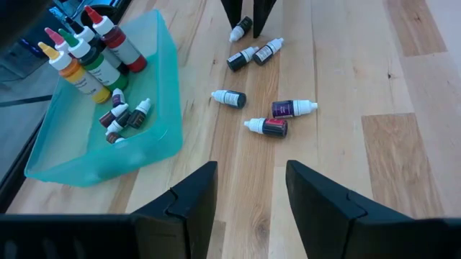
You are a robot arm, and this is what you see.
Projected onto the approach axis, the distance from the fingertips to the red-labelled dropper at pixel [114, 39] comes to 298 millimeters.
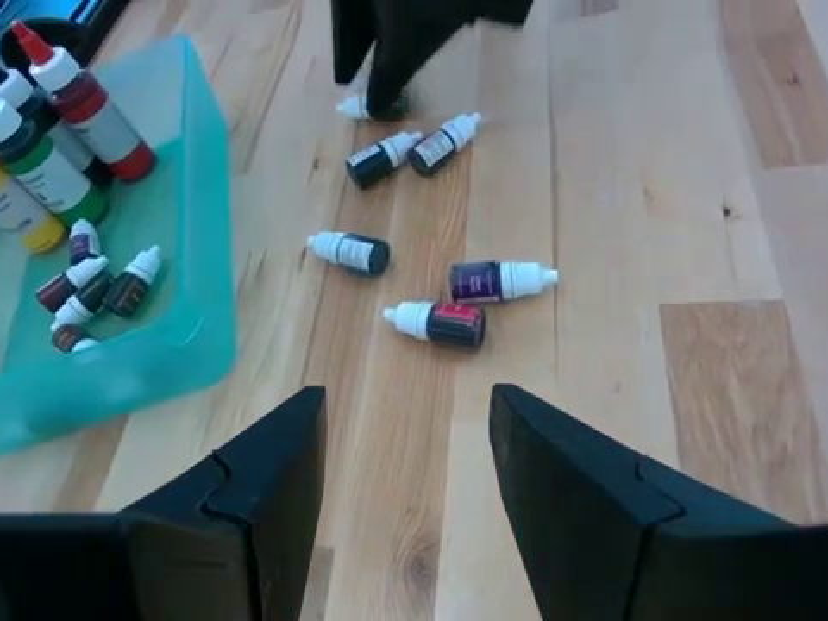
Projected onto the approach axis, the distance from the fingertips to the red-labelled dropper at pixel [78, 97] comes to 298 millimeters.
